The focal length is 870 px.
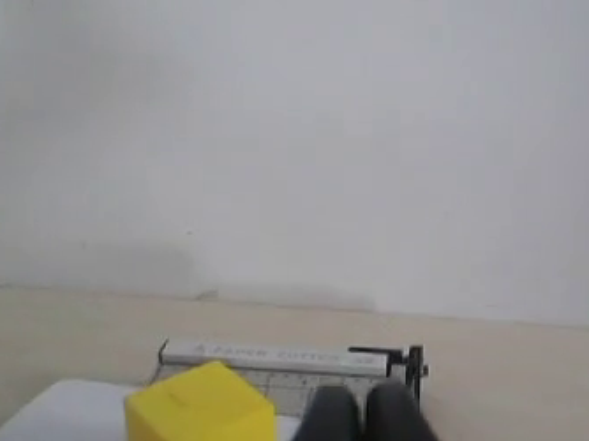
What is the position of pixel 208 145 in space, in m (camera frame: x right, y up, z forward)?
(-0.072, 0.064, 0.743)

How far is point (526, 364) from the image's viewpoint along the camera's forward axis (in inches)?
27.46

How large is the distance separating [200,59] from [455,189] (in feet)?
0.77

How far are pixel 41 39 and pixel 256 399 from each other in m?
0.39

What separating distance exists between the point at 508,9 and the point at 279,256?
0.29m

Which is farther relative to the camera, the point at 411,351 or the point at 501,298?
the point at 501,298

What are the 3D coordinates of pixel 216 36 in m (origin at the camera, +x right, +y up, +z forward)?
(-0.062, 0.147, 0.700)

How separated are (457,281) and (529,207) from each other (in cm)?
9.4

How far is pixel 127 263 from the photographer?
81.1 cm

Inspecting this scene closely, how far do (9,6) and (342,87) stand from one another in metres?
0.28

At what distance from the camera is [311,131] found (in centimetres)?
71.9

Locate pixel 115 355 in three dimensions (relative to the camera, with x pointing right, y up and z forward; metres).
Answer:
(-0.145, -0.110, 0.728)

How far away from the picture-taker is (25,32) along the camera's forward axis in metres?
0.73

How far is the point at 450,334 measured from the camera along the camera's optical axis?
2.443 ft

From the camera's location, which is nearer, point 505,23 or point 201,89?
point 505,23

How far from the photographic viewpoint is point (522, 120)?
2.230 ft

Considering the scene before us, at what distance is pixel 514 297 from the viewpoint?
750 millimetres

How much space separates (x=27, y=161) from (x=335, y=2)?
0.31 m

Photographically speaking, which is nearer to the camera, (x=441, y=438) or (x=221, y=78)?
(x=441, y=438)

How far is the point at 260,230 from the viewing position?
770mm

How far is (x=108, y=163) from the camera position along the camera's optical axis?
2.524 feet

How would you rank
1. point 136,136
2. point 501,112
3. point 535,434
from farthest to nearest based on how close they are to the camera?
point 136,136 → point 501,112 → point 535,434

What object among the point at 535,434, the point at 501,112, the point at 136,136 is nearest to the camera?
the point at 535,434
